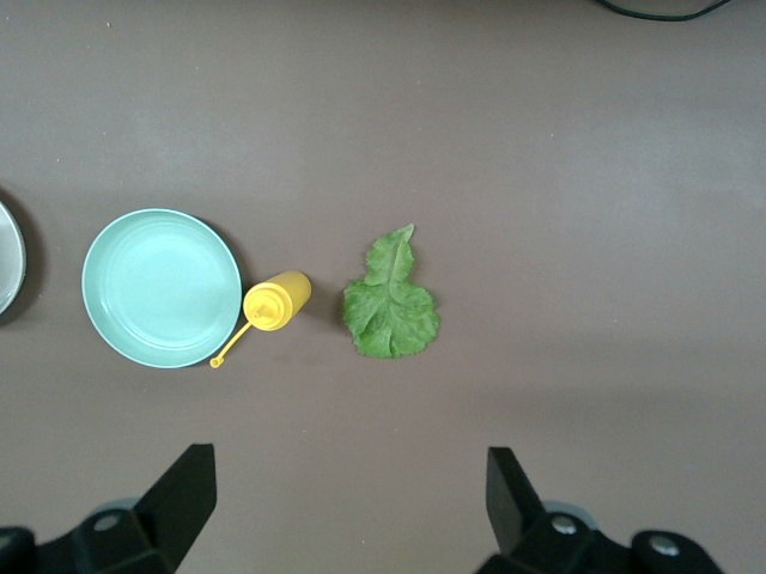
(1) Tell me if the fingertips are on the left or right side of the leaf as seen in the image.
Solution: left
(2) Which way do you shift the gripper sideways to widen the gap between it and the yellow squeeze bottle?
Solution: right
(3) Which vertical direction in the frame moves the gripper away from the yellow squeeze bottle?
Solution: down
